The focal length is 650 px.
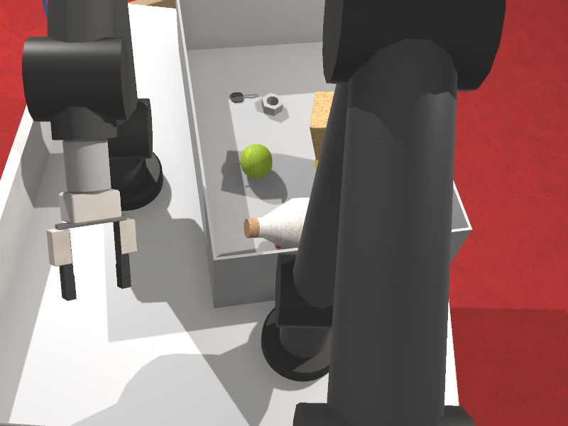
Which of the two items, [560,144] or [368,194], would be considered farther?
[560,144]

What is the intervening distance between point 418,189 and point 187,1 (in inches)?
38.67

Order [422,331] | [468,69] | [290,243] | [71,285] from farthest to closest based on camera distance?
1. [290,243]
2. [71,285]
3. [468,69]
4. [422,331]

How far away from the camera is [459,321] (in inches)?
75.66

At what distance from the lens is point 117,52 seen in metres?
0.74

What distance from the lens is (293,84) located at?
1.35 meters

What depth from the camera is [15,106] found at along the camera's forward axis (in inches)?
86.67

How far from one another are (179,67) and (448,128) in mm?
1008

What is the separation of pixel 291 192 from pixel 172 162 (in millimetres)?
232

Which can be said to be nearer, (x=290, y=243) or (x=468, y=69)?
(x=468, y=69)

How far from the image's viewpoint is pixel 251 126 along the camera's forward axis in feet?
4.21

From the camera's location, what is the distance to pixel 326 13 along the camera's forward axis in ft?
1.64

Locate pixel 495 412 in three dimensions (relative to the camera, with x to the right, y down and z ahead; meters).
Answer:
(0.585, 0.552, 1.785)

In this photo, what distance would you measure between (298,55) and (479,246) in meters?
1.00

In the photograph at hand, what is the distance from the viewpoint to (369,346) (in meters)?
0.40

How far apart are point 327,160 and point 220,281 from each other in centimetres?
44.4

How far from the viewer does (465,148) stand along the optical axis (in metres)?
2.28

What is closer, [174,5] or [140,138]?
[140,138]

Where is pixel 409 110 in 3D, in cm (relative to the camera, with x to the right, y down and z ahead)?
(8.2, -6.7, 42.2)

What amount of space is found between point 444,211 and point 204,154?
85.9cm

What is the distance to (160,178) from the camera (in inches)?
45.79

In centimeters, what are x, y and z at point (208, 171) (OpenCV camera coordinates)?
(-14.2, -7.8, 121.5)

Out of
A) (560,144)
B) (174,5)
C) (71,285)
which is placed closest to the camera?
(71,285)
